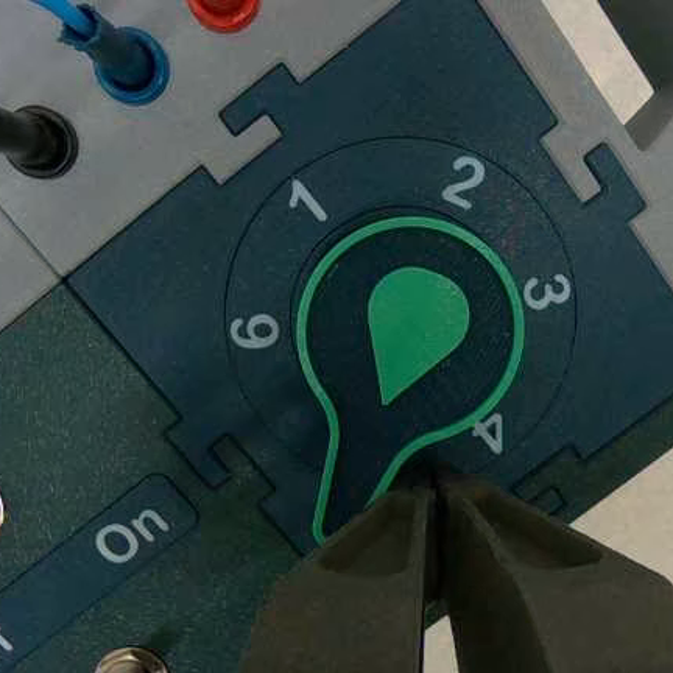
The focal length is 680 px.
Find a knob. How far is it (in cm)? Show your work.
Position in the image: (419, 312)
Edges: (373, 351), (455, 284)
Size in the image = √((455 - 373)² + (351 - 284)²) = 106 px
Real size ≈ 1.9 cm
Distance = focal length × real size / size in the image = 680 × 1.9 / 106 = 12.2 cm
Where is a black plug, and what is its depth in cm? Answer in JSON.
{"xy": [8, 131], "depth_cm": 11.2}
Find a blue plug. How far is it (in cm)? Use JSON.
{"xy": [116, 55], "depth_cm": 11.4}
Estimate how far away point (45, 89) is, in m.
0.129
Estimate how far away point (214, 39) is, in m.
0.129
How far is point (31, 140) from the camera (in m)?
0.119
